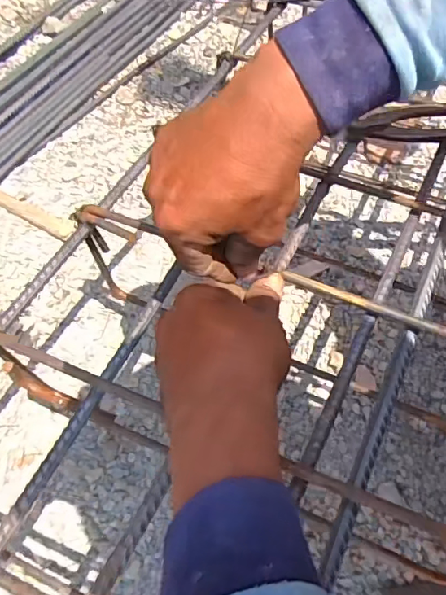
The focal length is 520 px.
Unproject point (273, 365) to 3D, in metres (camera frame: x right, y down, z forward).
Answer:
(0.027, 0.035, 0.277)

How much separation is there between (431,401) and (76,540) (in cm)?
34.7

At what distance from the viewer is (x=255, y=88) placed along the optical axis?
0.248m

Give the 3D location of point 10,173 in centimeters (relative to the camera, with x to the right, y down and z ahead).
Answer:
(-27.1, -16.1, 69.5)

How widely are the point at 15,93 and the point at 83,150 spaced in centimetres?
16.4

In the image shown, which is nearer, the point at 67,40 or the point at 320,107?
the point at 320,107

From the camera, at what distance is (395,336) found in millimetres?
555

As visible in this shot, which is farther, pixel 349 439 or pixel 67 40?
pixel 67 40

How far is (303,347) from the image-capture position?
0.550 meters

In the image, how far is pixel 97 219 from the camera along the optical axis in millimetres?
422

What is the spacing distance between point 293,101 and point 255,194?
5.0cm

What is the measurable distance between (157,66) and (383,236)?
45.1cm

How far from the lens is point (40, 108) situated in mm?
765

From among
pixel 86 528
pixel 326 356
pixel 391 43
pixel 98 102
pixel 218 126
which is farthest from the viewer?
pixel 98 102

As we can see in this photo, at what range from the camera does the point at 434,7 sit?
0.220 m

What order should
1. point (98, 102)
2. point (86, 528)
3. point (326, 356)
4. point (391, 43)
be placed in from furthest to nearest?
point (98, 102), point (326, 356), point (86, 528), point (391, 43)

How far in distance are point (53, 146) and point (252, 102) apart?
54.2 cm

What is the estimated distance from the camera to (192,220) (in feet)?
0.905

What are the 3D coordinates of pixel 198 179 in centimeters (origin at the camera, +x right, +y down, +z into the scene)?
(-1.2, -6.1, 26.7)

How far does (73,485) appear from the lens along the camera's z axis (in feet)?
1.591

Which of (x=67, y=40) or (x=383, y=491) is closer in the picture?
(x=383, y=491)

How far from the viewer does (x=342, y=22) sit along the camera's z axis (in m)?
0.231

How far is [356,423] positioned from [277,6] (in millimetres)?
454
